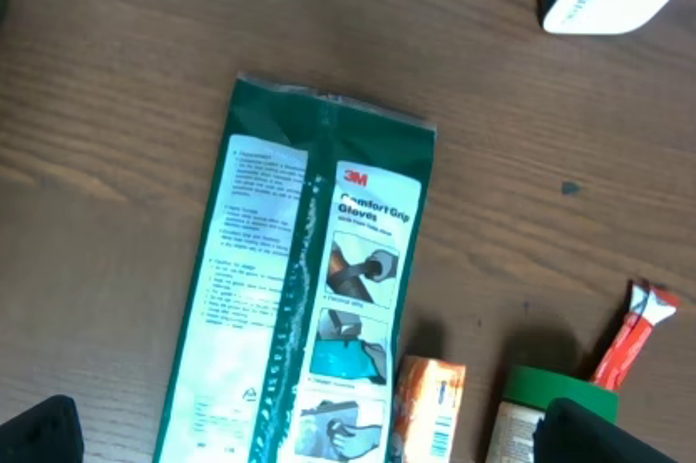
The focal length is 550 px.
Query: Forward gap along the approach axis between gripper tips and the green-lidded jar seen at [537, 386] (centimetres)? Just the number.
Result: 20
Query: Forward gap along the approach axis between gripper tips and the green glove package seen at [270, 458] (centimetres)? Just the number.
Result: 15
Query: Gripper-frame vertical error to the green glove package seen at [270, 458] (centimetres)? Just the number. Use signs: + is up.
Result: -18
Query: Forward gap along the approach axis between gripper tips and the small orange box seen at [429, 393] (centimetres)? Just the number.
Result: 18
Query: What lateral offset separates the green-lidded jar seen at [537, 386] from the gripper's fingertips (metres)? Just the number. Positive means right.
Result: 0.15
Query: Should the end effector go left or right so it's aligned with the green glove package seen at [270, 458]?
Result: left
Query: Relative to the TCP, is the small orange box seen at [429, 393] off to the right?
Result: Yes.
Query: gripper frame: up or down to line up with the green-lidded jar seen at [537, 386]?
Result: down
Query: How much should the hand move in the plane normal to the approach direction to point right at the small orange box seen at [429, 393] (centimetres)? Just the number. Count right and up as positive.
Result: (7, -15)
